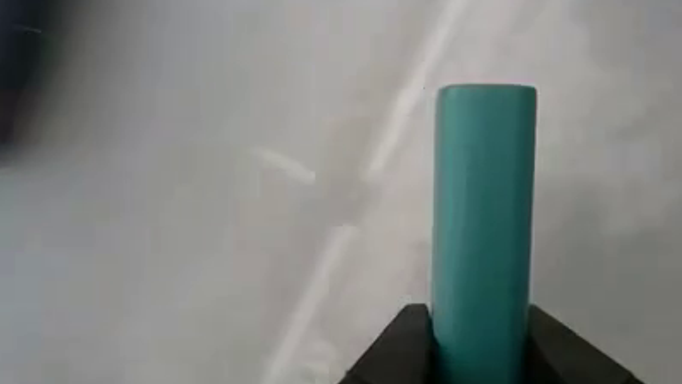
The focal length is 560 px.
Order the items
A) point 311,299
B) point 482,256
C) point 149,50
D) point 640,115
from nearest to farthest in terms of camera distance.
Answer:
1. point 482,256
2. point 640,115
3. point 311,299
4. point 149,50

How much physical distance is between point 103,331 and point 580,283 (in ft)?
0.63

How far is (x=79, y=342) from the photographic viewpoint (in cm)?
24.3

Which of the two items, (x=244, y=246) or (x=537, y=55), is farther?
(x=244, y=246)

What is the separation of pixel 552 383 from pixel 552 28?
14.6 centimetres

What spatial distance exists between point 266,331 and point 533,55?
140 mm

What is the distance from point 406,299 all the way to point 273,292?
2.06 inches

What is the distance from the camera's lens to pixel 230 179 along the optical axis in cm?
22.1

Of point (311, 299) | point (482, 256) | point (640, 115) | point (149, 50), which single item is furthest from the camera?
point (149, 50)

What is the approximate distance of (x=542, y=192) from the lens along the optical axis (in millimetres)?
182

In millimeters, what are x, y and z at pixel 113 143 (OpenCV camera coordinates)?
(-92, -19, 240)

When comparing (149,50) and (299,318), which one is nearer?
(299,318)

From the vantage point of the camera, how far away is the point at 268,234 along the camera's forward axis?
0.21 m

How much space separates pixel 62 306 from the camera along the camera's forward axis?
9.69 inches

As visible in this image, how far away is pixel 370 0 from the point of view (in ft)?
0.67

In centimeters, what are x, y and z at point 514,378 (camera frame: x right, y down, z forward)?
(2.6, 2.8, 7.9)

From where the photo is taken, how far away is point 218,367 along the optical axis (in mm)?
220

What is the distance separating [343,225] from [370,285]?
2.4 centimetres

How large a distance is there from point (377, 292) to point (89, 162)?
133mm

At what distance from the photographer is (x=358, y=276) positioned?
0.664ft

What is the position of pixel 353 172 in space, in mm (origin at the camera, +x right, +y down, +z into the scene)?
(5, -7, 205)

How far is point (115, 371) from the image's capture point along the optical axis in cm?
23.7
